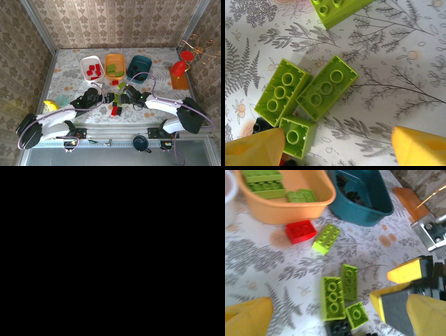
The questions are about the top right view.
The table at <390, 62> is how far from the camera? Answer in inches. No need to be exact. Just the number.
5
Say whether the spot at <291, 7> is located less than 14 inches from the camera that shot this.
Yes.
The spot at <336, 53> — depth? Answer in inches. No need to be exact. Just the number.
6
